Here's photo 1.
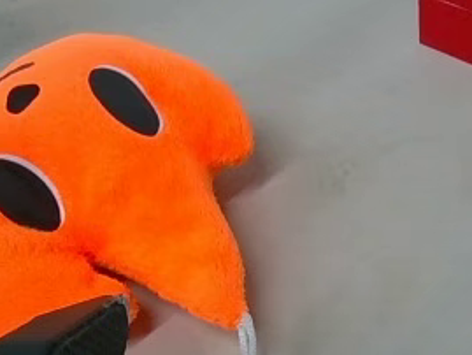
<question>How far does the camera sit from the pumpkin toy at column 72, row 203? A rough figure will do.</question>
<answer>0.16 m.</answer>
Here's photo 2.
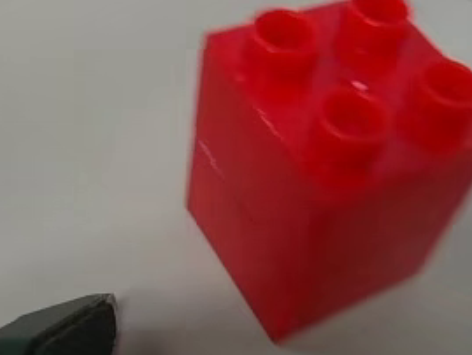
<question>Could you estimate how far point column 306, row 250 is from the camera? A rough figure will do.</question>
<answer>0.09 m.</answer>
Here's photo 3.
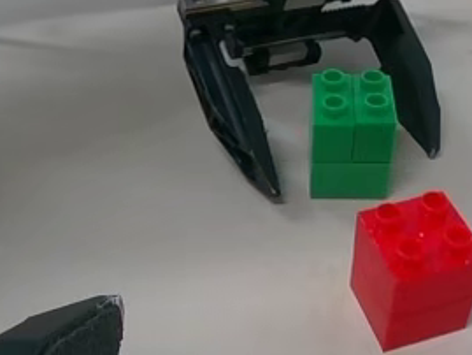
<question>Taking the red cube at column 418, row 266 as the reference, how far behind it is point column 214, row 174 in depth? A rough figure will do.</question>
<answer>0.09 m.</answer>
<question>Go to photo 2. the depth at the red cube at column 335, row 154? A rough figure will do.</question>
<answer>0.08 m.</answer>
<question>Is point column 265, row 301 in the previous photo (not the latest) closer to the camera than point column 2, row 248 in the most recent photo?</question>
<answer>Yes.</answer>
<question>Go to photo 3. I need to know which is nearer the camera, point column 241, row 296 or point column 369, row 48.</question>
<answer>Point column 241, row 296.</answer>
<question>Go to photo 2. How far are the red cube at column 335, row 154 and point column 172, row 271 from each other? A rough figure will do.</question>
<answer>0.04 m.</answer>
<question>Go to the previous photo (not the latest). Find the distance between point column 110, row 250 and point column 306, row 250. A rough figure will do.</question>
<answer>0.04 m.</answer>
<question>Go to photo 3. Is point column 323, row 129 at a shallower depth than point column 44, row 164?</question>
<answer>Yes.</answer>
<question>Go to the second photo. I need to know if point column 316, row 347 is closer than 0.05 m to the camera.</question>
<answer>No.</answer>
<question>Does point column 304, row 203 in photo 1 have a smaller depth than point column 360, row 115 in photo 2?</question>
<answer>No.</answer>
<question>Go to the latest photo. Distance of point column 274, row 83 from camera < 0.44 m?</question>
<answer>Yes.</answer>
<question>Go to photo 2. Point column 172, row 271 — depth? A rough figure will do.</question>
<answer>0.11 m.</answer>
